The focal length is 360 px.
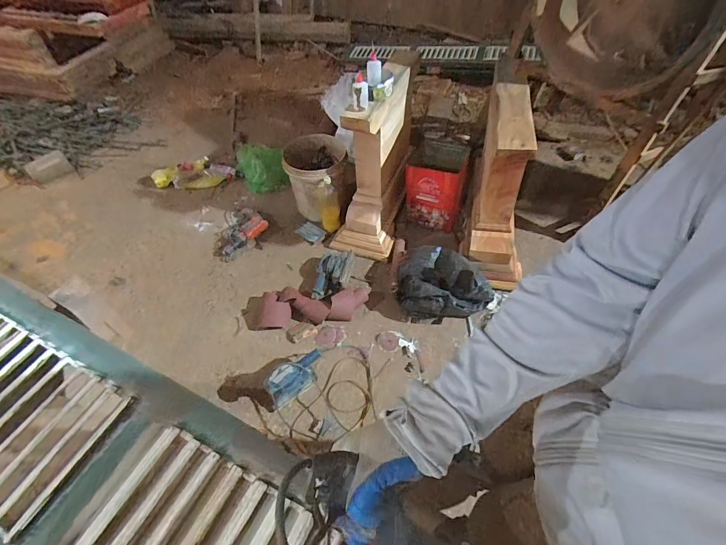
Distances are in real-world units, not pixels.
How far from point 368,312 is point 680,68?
1.355 metres

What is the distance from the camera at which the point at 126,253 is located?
1770mm

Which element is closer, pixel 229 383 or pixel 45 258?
pixel 229 383

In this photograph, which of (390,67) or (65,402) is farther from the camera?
(390,67)

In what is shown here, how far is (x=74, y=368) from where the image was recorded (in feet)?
2.133

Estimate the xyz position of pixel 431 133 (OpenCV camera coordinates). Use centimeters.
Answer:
(46.3, -93.0, 242.0)

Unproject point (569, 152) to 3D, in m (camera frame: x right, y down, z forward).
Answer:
(1.197, -0.694, 2.096)

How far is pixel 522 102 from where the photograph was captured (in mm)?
1417

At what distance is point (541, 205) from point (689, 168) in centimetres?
186.3

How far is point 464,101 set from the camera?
2580 mm

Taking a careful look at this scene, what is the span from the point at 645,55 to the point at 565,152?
691mm

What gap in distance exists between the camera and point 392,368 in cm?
138.3

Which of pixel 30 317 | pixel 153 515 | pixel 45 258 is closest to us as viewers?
pixel 153 515

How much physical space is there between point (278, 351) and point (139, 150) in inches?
72.41

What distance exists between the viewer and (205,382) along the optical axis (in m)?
1.372

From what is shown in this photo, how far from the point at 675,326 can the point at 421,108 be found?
2548mm

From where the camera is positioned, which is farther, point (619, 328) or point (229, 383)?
point (229, 383)

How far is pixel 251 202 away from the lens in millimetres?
1956

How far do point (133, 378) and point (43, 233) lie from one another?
72.62 inches

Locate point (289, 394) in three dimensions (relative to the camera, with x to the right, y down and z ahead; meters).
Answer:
(-0.264, 0.440, 1.304)

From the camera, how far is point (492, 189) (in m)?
1.358

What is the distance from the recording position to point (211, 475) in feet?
1.757

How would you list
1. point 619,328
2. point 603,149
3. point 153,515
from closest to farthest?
1. point 619,328
2. point 153,515
3. point 603,149
